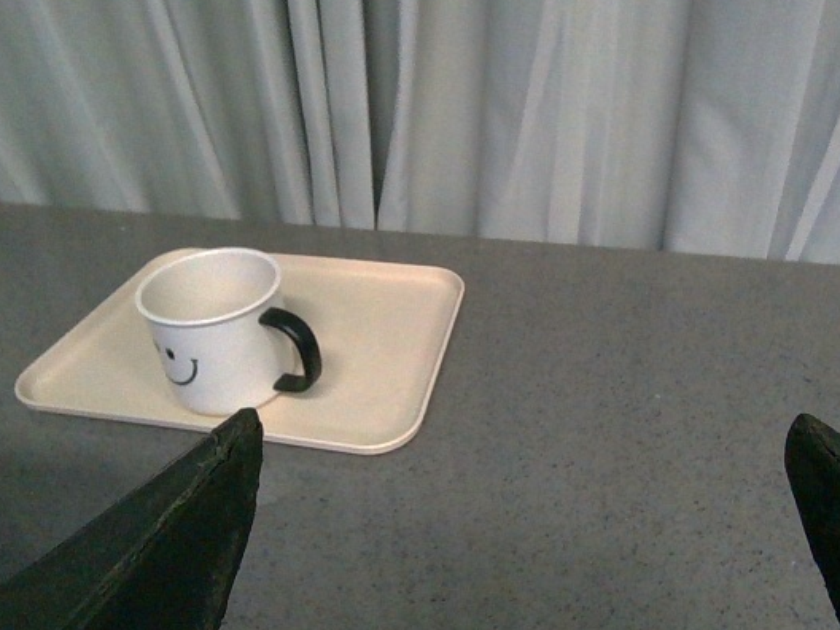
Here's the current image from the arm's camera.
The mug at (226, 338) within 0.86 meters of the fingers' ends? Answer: yep
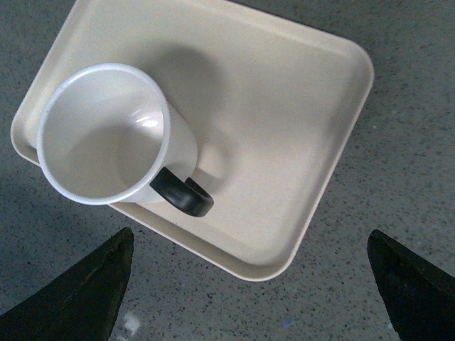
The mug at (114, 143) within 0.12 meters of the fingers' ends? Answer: nope
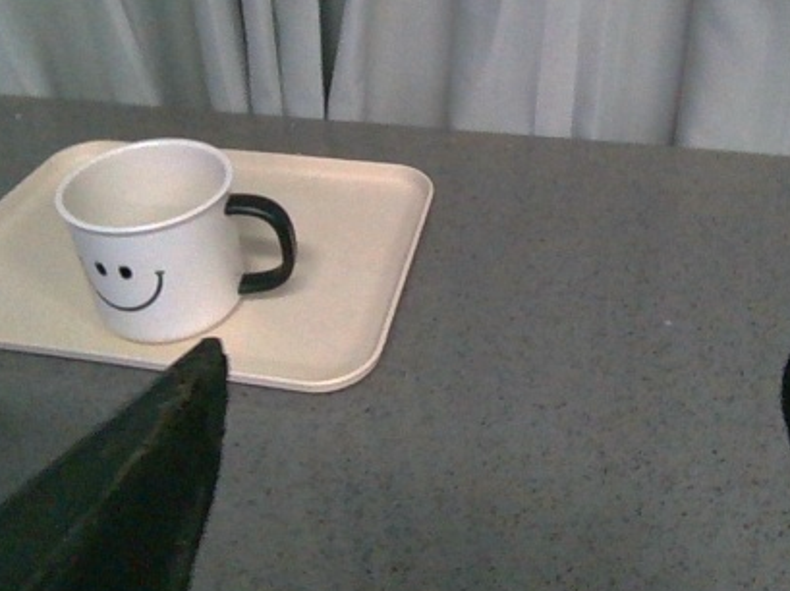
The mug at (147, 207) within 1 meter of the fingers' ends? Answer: yep
